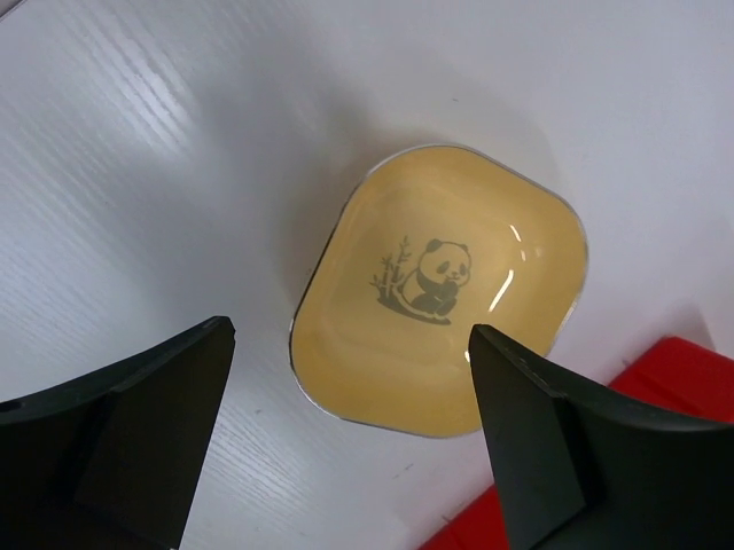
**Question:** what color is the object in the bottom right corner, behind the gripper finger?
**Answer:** bright red

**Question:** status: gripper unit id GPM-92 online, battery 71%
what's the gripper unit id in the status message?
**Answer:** the gripper unit id is GPM-92.

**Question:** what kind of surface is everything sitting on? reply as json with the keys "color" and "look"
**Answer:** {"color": "white", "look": "smooth with faint wood-like grain"}

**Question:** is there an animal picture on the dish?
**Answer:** yes, there's a panda printed on the dish.

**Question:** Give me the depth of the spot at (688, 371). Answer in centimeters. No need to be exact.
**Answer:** 29 centimetres

